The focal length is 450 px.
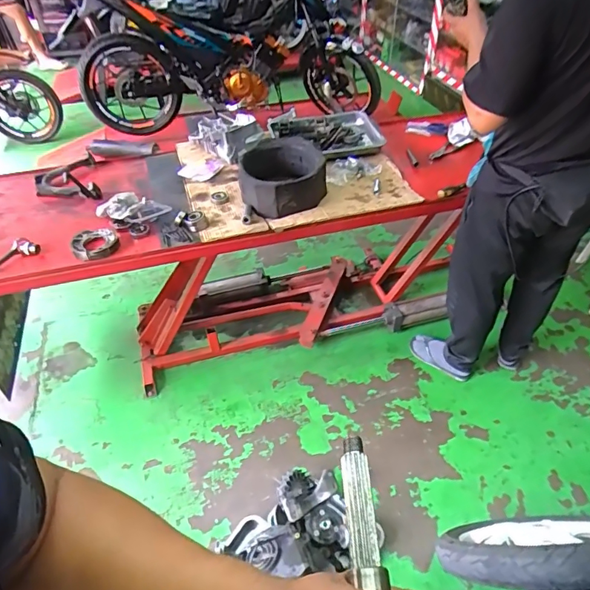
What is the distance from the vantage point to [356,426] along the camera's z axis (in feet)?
5.264

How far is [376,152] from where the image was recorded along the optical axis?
163.6 cm

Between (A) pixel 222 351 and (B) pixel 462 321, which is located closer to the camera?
(B) pixel 462 321

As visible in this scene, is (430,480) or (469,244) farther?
(430,480)

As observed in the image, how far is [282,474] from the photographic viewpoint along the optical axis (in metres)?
1.419

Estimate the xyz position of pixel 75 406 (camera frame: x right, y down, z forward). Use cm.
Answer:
(-81.9, 41.6, 168.8)

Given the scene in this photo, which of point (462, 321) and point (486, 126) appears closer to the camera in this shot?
point (486, 126)

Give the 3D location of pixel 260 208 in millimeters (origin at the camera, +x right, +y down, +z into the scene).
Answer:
(-100, -253, 1327)

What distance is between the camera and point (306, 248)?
2382mm

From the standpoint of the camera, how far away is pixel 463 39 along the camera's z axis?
1.149m

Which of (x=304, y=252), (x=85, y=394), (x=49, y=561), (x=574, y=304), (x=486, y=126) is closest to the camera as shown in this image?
(x=49, y=561)

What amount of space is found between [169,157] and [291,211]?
646 millimetres

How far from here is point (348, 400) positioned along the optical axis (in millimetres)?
1682

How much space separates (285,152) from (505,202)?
696 mm

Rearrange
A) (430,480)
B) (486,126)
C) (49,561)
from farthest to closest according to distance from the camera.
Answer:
1. (430,480)
2. (486,126)
3. (49,561)

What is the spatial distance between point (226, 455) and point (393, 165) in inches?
45.52

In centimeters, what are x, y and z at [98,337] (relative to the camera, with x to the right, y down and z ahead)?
(-87.0, 18.8, 200.9)

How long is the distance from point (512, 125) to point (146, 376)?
1.474 m

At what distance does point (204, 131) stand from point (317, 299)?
816 millimetres

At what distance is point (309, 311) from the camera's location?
6.302 ft

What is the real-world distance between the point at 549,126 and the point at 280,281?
52.44 inches

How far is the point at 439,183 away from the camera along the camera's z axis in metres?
1.497

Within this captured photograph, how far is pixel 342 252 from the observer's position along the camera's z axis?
7.673 ft
